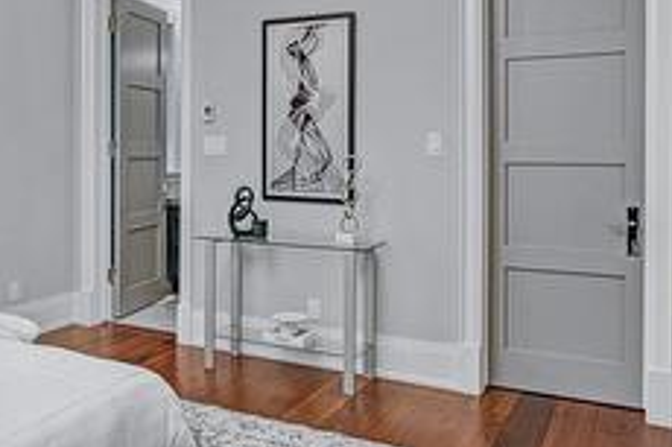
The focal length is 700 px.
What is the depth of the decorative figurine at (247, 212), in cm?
400.0
